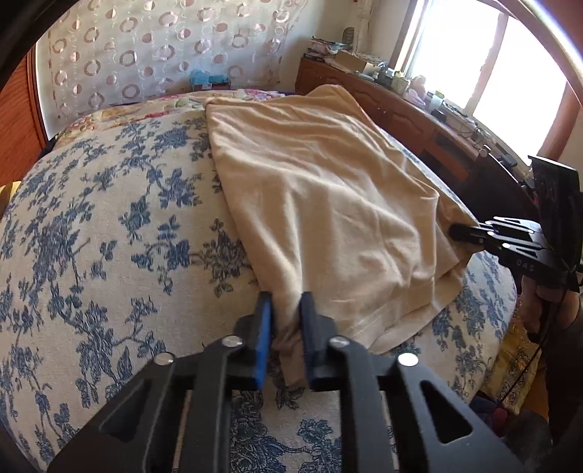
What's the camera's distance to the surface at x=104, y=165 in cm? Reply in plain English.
I'd estimate 17.9 centimetres.
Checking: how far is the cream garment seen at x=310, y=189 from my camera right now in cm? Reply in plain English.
Roughly 15.8 centimetres from the viewpoint.
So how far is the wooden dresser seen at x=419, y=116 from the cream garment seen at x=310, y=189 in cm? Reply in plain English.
roughly 131.4 centimetres
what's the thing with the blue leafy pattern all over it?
it's a cloth with a blue leaf print, covering the surface under the other fabric.
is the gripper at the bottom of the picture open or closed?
slightly open
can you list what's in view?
a beige cloth, patterned bedding, a black gripper, another robot gripper, wooden furniture, a window
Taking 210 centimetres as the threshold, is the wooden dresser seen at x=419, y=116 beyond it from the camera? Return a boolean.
False
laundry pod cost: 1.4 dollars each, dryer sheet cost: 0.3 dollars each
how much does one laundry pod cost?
one laundry pod costs 1.4 dollars.
